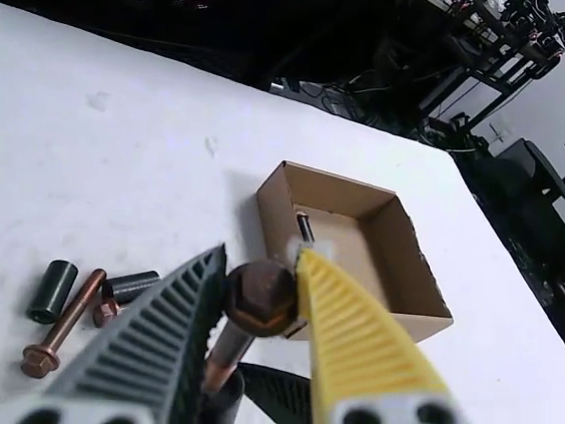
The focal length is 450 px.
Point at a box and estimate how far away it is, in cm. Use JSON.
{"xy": [335, 180], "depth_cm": 43.3}
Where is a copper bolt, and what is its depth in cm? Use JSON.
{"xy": [260, 296], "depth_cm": 11.3}
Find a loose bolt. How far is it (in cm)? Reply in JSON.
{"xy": [67, 322], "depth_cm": 26.0}
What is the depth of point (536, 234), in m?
2.003
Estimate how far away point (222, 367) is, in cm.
14.0
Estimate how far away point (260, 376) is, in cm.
18.2
